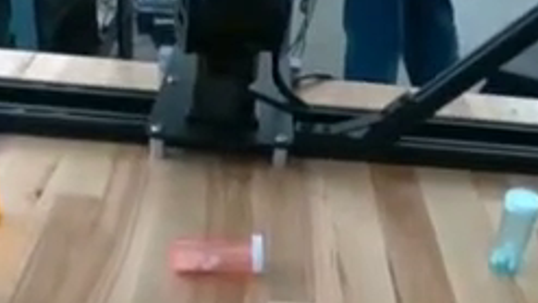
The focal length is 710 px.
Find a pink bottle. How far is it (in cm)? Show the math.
Position in the image: (203, 256)
Opposite edges: (168, 253), (264, 253)
Apparent span = 264 - 168 = 96 px
Physical span ≈ 6.8 cm
Distance = focal length · physical span / apparent span = 710 · 6.8 / 96 = 50.3 cm
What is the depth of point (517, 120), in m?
0.732
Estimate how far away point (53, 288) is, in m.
0.462
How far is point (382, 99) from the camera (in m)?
0.744
